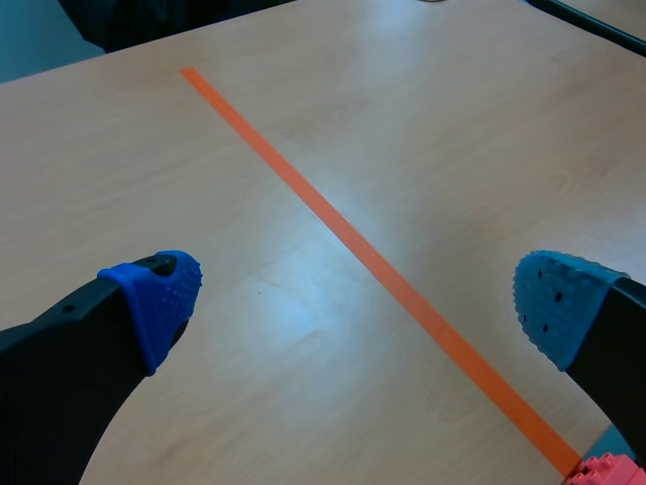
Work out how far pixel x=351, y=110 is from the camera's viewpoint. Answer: approx. 463 millimeters
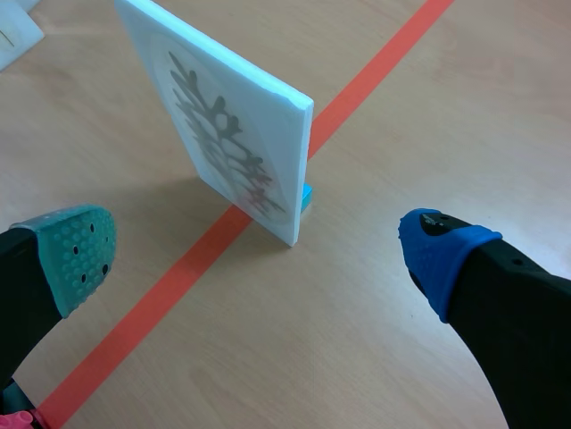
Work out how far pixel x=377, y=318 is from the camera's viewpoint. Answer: approx. 228 millimeters
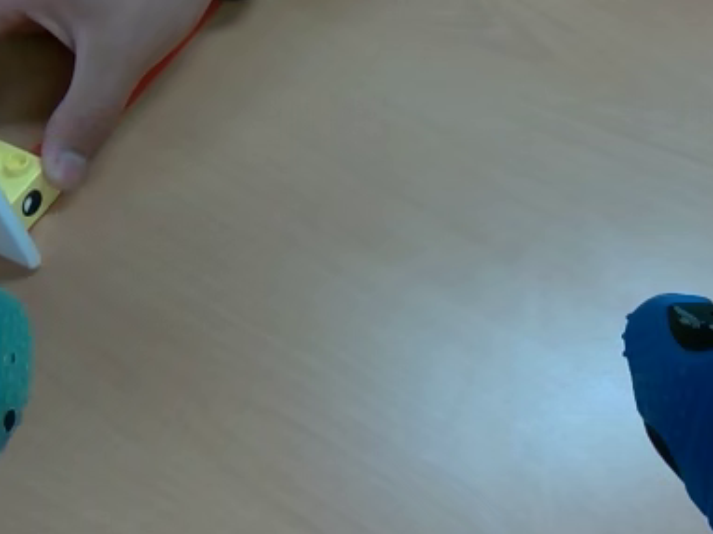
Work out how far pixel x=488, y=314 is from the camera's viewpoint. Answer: approx. 309 millimeters
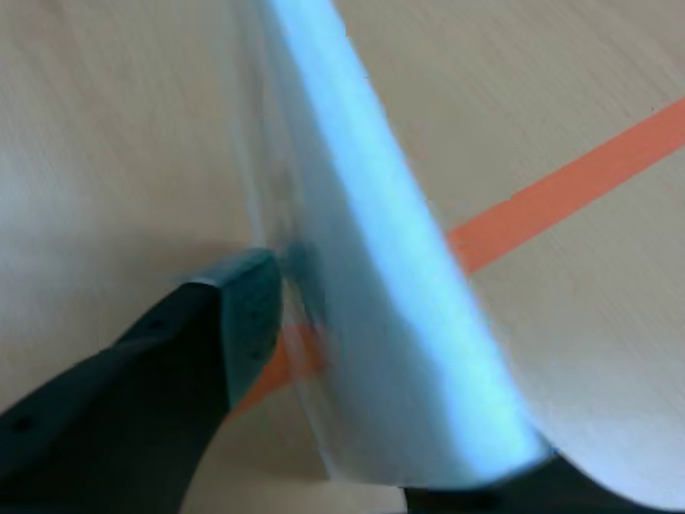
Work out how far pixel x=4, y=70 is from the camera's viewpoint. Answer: approx. 250 millimeters
